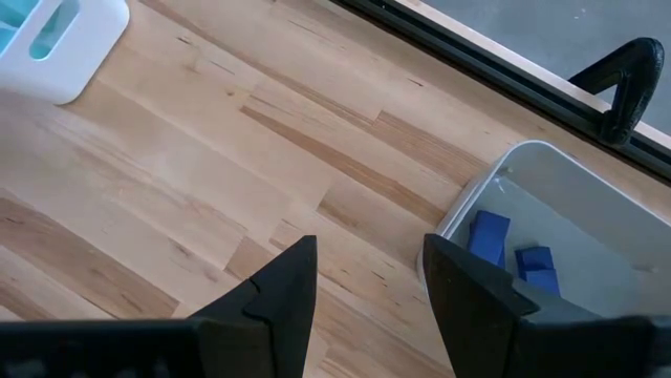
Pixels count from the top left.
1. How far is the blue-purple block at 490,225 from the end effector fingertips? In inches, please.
Roughly 8.2 in.
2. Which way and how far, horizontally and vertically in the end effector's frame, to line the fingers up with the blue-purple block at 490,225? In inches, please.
Right by 4.4 in, down by 2.8 in.
